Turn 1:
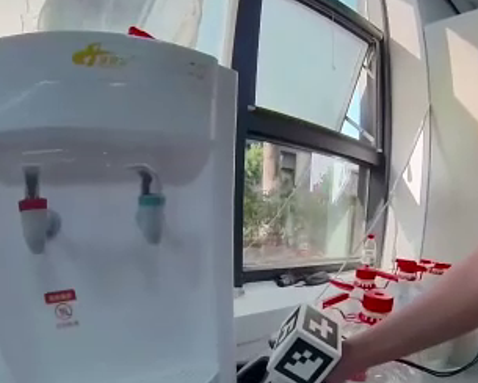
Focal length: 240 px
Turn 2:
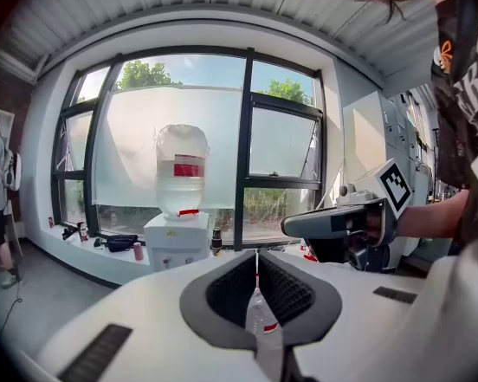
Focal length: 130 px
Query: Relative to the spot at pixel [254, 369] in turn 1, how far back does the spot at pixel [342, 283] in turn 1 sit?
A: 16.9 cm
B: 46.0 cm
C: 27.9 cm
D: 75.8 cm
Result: C: 27.9 cm
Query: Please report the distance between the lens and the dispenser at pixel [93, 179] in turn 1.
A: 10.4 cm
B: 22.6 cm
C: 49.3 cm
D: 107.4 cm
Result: B: 22.6 cm
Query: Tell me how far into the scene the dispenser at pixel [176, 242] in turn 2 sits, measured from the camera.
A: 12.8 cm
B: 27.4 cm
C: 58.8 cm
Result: C: 58.8 cm
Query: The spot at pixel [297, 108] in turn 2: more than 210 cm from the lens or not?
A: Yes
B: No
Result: B: No
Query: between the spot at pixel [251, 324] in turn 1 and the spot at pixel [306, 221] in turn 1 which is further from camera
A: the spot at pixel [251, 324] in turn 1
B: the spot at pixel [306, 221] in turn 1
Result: B: the spot at pixel [306, 221] in turn 1
